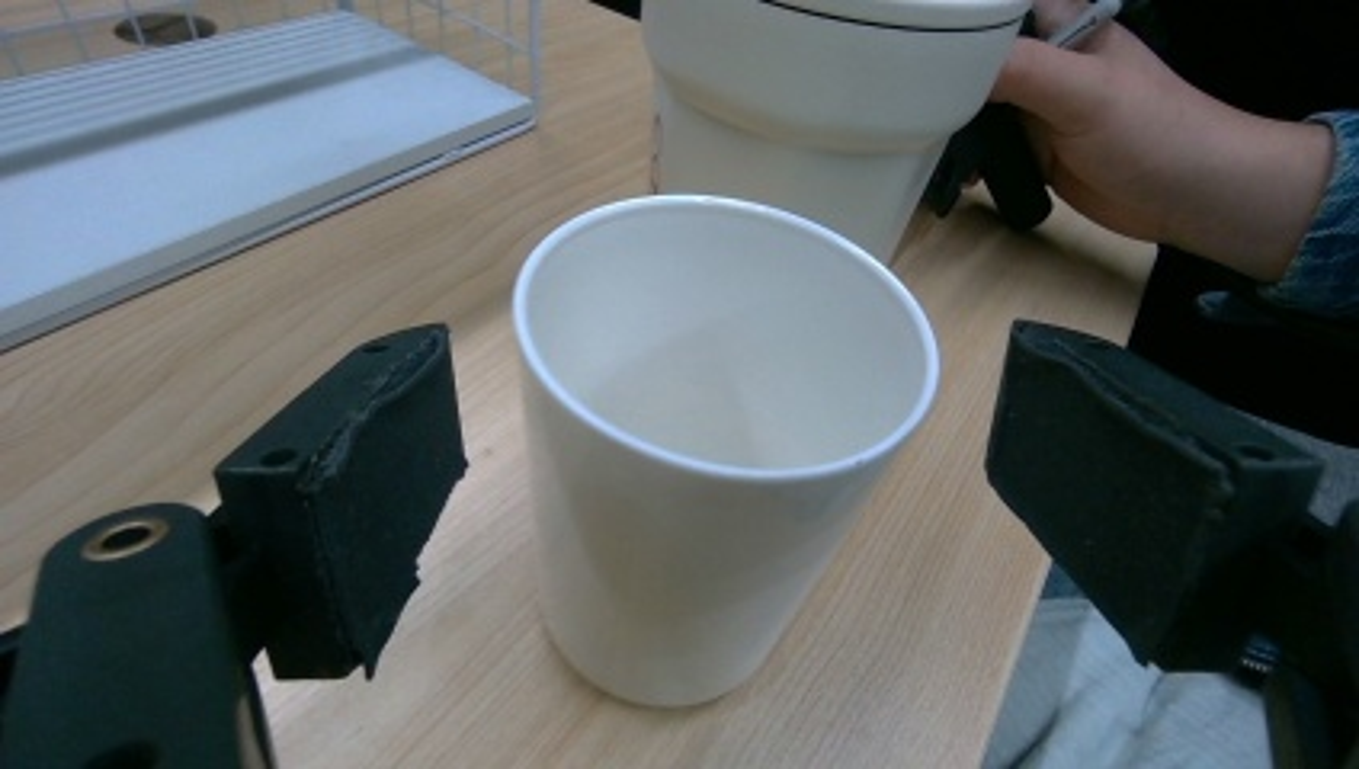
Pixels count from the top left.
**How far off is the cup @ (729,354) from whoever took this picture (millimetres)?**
Approximately 158mm

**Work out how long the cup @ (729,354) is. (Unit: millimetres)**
Approximately 104mm

